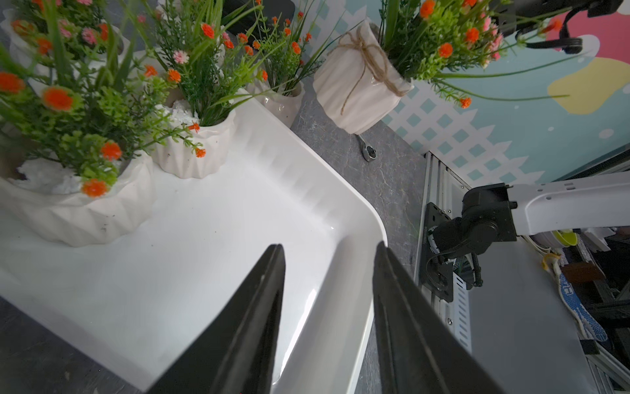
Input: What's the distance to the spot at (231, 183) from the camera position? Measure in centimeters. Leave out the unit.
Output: 29.6
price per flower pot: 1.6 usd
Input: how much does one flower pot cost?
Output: one flower pot costs 1.6 usd.
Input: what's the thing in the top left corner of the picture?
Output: potted plants with small flowers
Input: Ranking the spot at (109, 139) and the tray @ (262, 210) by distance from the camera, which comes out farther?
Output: tray @ (262, 210)
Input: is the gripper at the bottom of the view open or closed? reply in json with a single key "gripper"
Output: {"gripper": "open"}
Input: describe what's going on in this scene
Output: a wrist camera looks down past two dark gripper fingers at a white tray on a grey surface, with several white pots of artificial-looking flowers in and around it. another pot with a string bow is tilted near the top, next to a dark mechanical arm or gripper. on the right there's a white and black robot arm, and a pastel patterned wall is behind it.
